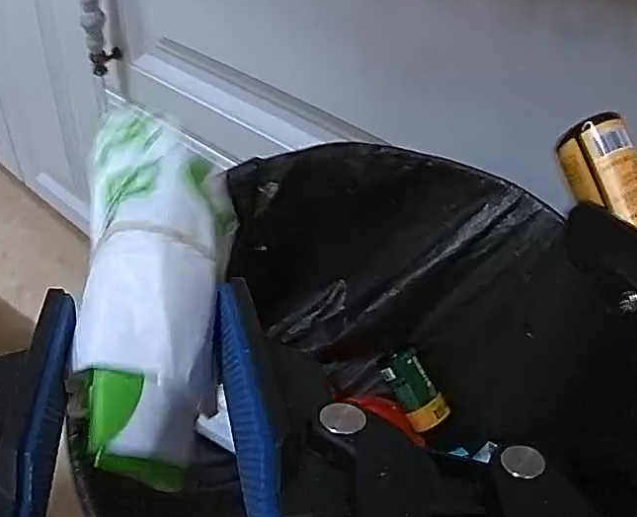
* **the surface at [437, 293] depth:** 35 cm
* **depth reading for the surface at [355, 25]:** 36 cm
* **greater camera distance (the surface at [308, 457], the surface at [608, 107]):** the surface at [608, 107]
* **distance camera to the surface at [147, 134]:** 13 cm
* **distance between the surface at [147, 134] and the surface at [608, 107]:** 26 cm
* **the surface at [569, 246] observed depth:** 16 cm
